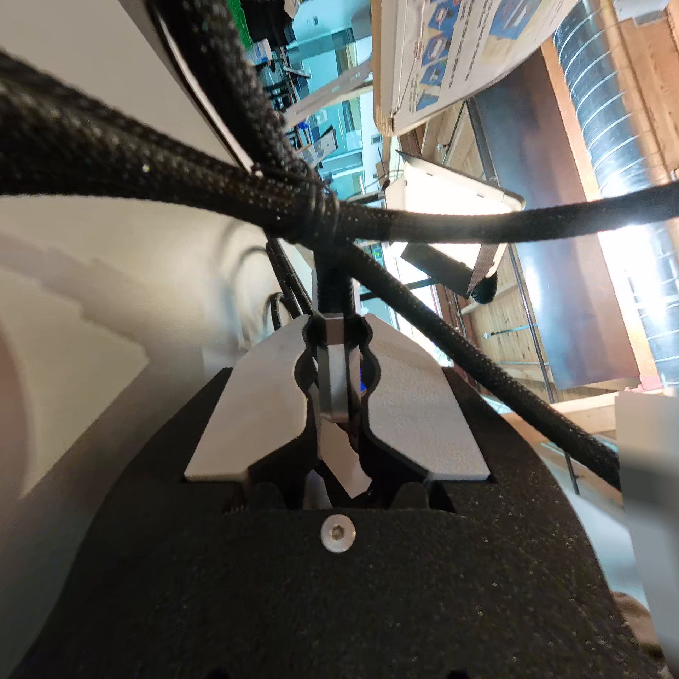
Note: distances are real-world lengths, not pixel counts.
(1) How much is the distance from the spot at pixel (609, 281) to the spot at pixel (228, 378)? Tell me briefly.
Solution: Best guess: 269.4 centimetres.
(2) How much farther into the scene does the spot at pixel (73, 489) lie than the spot at pixel (244, 590)? Tell me briefly.
Solution: Approximately 2.5 centimetres.
(3) For this image, determine the depth of the spot at pixel (609, 281). Tell me briefly.
Solution: Somewhere near 196.3 centimetres.
(4) Guess how far the spot at pixel (394, 216) is from the lens. Tell me briefly.
Solution: It's 7.1 centimetres away.
(5) Is the spot at pixel (454, 574) located more distant from the camera compared to the spot at pixel (228, 378)?
Solution: no
(6) The spot at pixel (441, 231) is how far from the camera? Tell me briefly.
Solution: 7.1 centimetres from the camera.
(7) Using depth, how far is the spot at pixel (441, 231) from the spot at pixel (394, 216)? Tell me briefly.
Solution: Somewhere around 1.2 centimetres.
